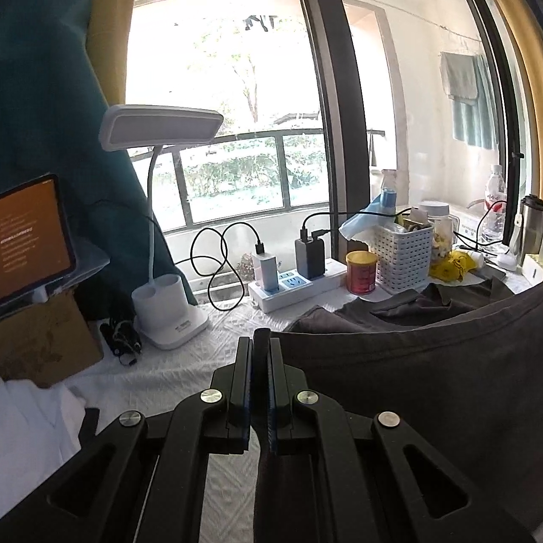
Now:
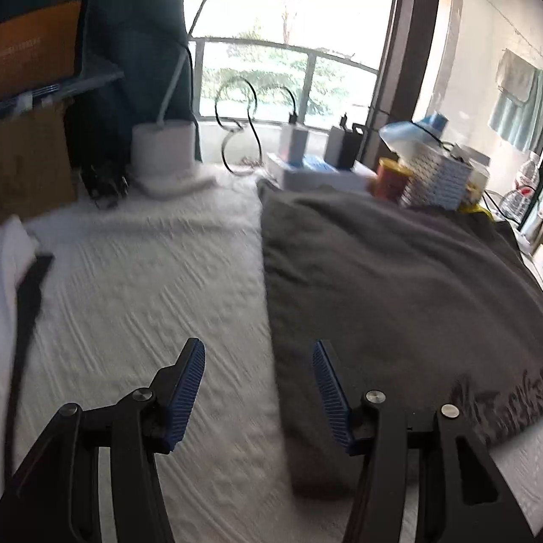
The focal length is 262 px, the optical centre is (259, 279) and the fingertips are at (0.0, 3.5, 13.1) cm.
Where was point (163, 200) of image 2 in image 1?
[171, 350]
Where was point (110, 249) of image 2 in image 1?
[140, 402]
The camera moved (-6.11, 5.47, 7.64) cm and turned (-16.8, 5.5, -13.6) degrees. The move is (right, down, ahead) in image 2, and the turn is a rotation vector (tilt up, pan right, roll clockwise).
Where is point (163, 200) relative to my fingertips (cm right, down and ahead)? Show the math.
Match in image 1: (171, 350)
Lens distortion: too large to triangulate
Estimated depth ≈ 27.6 cm
Right of the camera ≈ -11.0 cm
Down from the camera ≈ -9.1 cm
Offset = (right, down, depth) − fingertips = (-11.0, -9.1, 27.6) − (0.0, 3.5, 13.1) = (-11.0, -12.6, 14.5) cm
If I closed now, would that point be between the fingertips? no
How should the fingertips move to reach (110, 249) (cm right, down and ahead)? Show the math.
Match in image 1: (140, 402)
Lens distortion: too large to triangulate
Estimated depth ≈ 20.6 cm
Right of the camera ≈ -13.3 cm
Down from the camera ≈ -2.7 cm
Offset = (right, down, depth) − fingertips = (-13.3, -2.7, 20.6) − (0.0, 3.5, 13.1) = (-13.3, -6.2, 7.5) cm
If I closed now, would that point be between the fingertips? no
